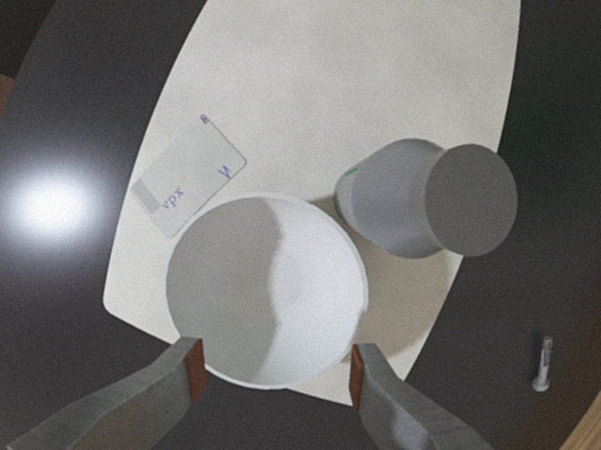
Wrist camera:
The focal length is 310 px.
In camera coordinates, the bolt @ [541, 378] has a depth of 22.1 centimetres.
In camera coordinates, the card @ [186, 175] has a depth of 22.0 centimetres.
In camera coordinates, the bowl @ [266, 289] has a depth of 22.4 centimetres.
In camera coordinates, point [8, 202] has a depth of 22.6 centimetres.
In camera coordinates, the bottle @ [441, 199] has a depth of 7.2 centimetres.
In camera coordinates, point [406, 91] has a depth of 21.3 centimetres.
